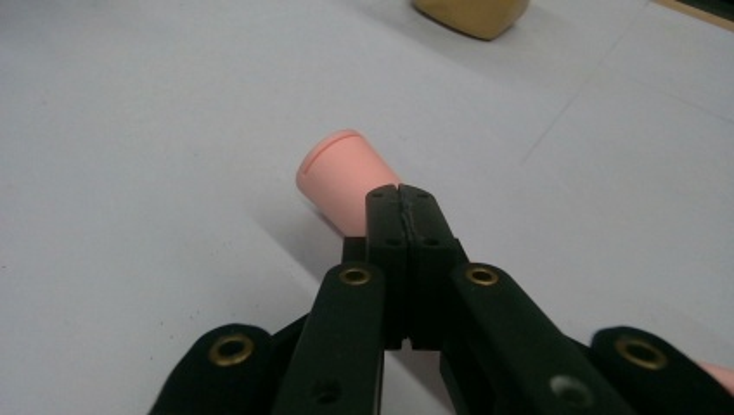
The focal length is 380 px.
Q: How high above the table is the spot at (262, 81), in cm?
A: 0.0 cm
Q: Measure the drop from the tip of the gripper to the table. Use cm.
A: 3.4 cm
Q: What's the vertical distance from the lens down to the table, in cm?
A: 12.6 cm
